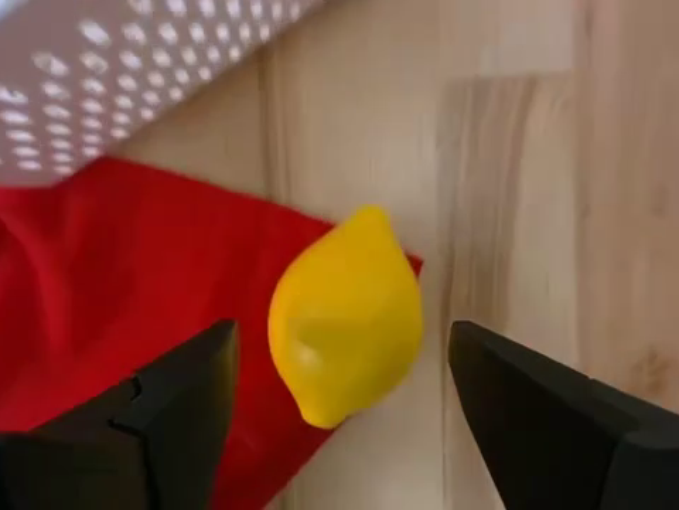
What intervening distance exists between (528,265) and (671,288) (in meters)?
0.047

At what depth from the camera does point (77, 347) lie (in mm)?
149

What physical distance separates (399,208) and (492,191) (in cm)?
3.2

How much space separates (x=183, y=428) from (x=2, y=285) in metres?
0.125

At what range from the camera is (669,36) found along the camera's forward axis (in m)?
0.158

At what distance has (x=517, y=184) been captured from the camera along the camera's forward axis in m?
0.159

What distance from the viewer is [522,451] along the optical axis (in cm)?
7.9

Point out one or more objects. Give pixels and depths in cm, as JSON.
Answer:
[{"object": "red cloth", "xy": [16, 312], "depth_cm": 14.9}, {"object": "lemon", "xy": [345, 336], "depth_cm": 12.0}]

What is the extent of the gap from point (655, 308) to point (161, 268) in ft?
0.547

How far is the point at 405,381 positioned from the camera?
0.524 feet

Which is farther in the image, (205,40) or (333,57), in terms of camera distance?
(333,57)

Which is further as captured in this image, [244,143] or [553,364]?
[244,143]

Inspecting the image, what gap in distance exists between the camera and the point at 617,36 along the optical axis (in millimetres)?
158

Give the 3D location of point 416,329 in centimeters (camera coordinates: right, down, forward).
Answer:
(2.1, 2.1, 12.9)

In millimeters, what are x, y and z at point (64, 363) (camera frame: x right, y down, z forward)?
(-93, 37, 147)

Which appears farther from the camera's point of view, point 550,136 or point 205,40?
point 550,136

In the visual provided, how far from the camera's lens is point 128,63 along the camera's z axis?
0.347 feet

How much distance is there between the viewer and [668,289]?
0.159 meters
